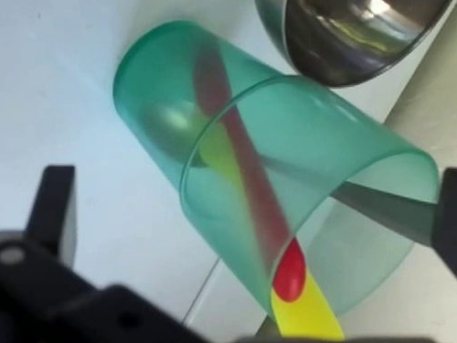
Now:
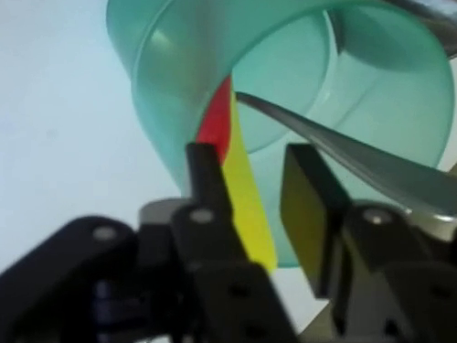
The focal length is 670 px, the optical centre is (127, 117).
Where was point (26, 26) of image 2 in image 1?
[49, 136]
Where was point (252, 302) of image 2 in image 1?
on the gripper
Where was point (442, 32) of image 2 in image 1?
[394, 43]
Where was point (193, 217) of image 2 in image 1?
on the gripper
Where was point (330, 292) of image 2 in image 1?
on the gripper
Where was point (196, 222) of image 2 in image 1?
on the gripper
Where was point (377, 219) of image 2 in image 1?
on the gripper
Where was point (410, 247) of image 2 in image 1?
on the gripper
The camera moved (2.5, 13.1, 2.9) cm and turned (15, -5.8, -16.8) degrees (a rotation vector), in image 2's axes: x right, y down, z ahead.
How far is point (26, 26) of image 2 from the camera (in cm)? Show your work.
Match in image 1: (49, 136)
Lens distortion: small
With the camera's turn undone = (49, 136) rotated by (-15, 5.8, 16.8) degrees = (86, 299)
Parallax in y = 299 - 26 = 273 px
Pixels from centre = 299 - 117 = 182 px
Depth = (focal length * move down - pixels from centre * move ahead) / parallax = (670 * 13.1 - 182 * 2.9) / 273 = (8777 - 527.8) / 273 = 8249.2 / 273 = 30.2 cm
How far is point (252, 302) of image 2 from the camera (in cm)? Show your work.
Match in image 1: it moves with the camera, so can't triangulate
Estimated depth ~ 9.5 cm
